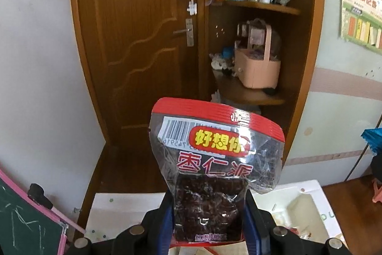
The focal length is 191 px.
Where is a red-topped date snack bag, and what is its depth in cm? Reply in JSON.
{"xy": [216, 172], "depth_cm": 9.8}
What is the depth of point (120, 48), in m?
1.078
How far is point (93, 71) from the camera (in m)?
1.148
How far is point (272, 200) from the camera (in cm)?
40.8
